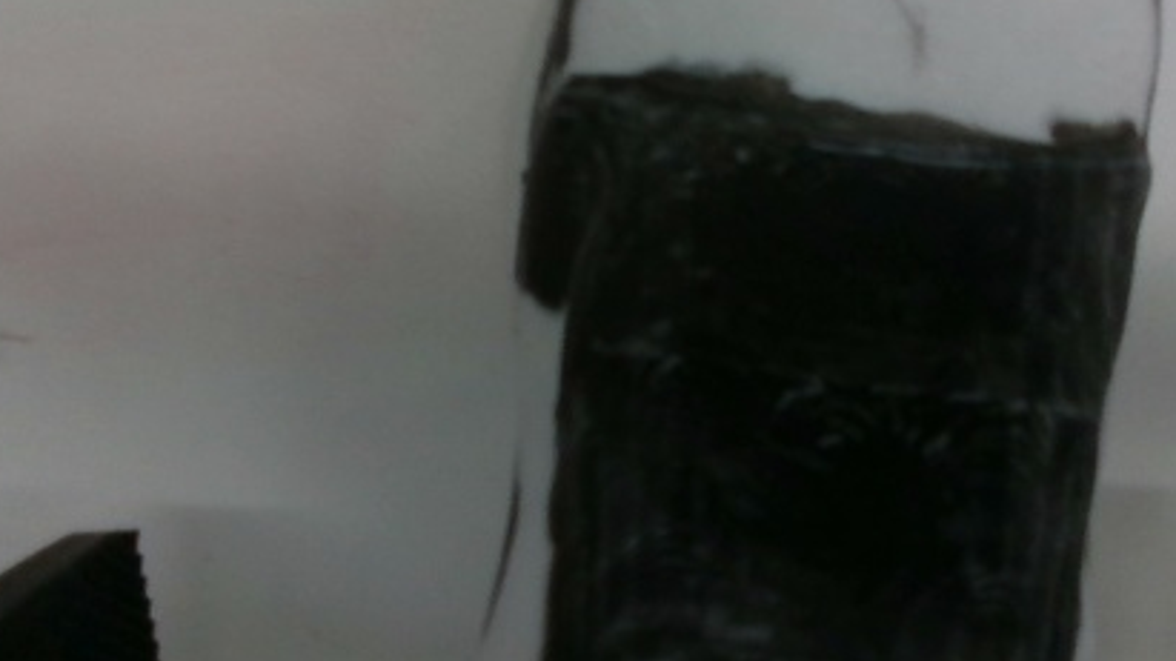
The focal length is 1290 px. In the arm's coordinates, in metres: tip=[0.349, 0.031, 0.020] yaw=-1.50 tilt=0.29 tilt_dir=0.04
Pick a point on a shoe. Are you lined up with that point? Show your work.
Shoe: pixel (831, 330)
Going straight down, the gripper lands at: (695, 573)
Error right in the picture: about 0.006 m
Error up in the picture: about 0.032 m
Picture right, in the arm's axes = (cos(yaw), sin(yaw)) = (cos(-1.50), sin(-1.50)) = (0.071, -0.997)
Picture up, in the arm's axes = (-sin(yaw), cos(yaw)) = (0.997, 0.071)
Move = error right * picture right + error up * picture up = 0.006 * (0.071, -0.997) + 0.032 * (0.997, 0.071) = (0.032, -0.004) m
New position = tip + move = (0.349, 0.031) + (0.032, -0.004) = (0.381, 0.027) m
Length of the move = sqrt(0.032^2 + (-0.004)^2) = 0.032 m
Lined up (within 0.02 m)? 0.032 >= 0.02, so no
